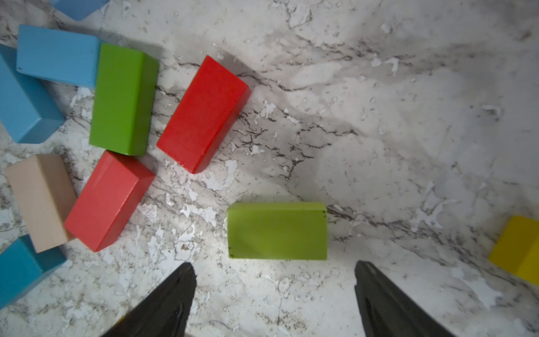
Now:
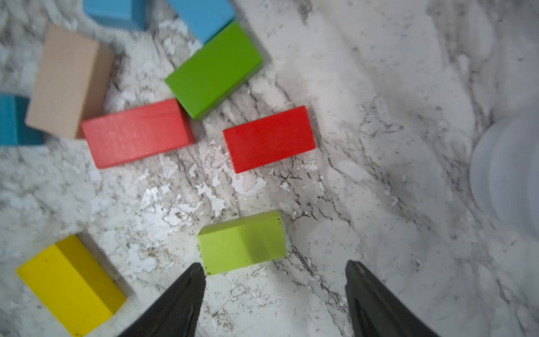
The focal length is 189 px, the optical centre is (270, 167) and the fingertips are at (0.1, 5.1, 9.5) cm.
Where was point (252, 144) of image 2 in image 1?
[187, 134]
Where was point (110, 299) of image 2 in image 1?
out of view
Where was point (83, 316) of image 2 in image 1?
out of view
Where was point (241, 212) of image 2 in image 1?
[233, 204]
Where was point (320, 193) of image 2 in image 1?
[296, 128]
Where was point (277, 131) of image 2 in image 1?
[199, 102]
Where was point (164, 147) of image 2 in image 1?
[125, 196]
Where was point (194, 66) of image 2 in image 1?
[99, 111]
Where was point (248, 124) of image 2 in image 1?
[171, 121]
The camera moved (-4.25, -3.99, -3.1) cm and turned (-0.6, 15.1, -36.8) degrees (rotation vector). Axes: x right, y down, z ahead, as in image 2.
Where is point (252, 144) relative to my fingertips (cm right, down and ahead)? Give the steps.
Same point in image 1: (187, 134)
Lens distortion: small
Without the rotation = (187, 134) rotated by (0.6, -15.1, 36.8) degrees = (167, 61)
Disparity in x = 167 - 252 = -85 px
Pixels from centre = 167 - 270 = -103 px
Depth = (focal length × move right - pixels from centre × move ahead) / disparity = (189 × (-4.25) - (-103) × (-3.1)) / (-85) = (-803.25 - 319.3) / (-85) = -1122.55 / (-85) = 13.2 cm
Right of the camera = (x - centre x) × depth / focal length = (252 - 270) × 13.2 / 189 = -1.3 cm
Down from the camera = (y - centre y) × depth / focal length = (144 - 167) × 13.2 / 189 = -1.6 cm
Offset = (right, down, depth) - fingertips = (-1.3, -1.6, 13.2) - (0.1, 5.1, 9.5) = (-1.4, -6.7, 3.7) cm
If I closed now, would that point be between the fingertips? no
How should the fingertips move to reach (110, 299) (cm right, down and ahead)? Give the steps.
Same point in image 1: out of view, so can't triangulate
Estimated depth ≈ 13.6 cm
Right of the camera ≈ -11.6 cm
Down from the camera ≈ 8.9 cm
Offset = (right, down, depth) - fingertips = (-11.6, 8.9, 13.6) - (0.1, 5.1, 9.5) = (-11.7, 3.8, 4.1) cm
If I closed now, would that point be between the fingertips? no
